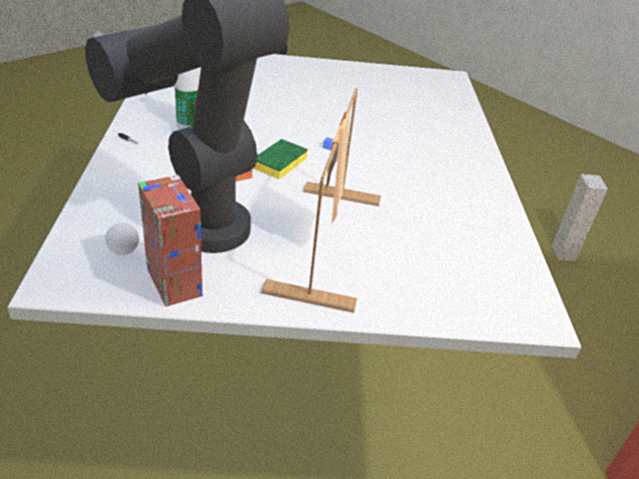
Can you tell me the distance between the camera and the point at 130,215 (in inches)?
47.28

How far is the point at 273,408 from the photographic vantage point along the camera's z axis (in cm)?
184.4

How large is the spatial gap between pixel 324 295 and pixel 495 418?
107.3cm

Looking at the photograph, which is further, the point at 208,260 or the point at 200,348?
the point at 200,348

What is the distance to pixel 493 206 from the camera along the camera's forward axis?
1337mm

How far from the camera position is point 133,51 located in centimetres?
97.6

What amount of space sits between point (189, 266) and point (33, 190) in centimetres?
186.4

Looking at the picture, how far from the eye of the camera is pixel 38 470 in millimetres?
1630

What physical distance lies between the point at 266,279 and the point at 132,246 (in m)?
0.238

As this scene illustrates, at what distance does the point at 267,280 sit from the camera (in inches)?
42.25

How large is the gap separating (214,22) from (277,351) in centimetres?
134.7

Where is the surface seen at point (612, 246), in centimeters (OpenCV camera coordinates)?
(121.7, 3.1, 262.4)

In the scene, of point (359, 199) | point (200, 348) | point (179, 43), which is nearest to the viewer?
point (179, 43)

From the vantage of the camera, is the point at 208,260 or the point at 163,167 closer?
the point at 208,260

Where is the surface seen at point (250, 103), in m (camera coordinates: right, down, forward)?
(-0.176, -0.347, 1.606)

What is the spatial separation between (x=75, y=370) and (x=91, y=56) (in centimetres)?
116.5

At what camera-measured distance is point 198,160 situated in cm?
100.7

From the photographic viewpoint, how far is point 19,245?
229.9 centimetres

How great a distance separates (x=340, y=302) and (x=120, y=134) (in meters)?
0.690

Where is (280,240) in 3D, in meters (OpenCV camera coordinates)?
(-0.074, 0.003, 1.180)

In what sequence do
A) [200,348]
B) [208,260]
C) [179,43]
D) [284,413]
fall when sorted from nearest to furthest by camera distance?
[179,43] → [208,260] → [284,413] → [200,348]

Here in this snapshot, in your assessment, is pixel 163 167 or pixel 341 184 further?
pixel 163 167

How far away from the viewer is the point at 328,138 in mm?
1460
